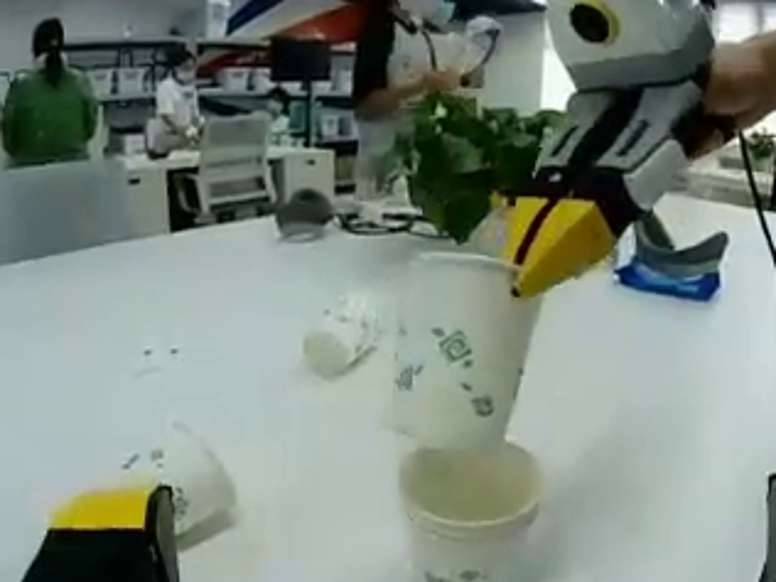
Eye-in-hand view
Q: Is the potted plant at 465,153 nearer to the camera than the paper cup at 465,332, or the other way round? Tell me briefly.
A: The paper cup.
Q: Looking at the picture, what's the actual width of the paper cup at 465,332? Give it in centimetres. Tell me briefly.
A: That'd be about 5.6 centimeters.
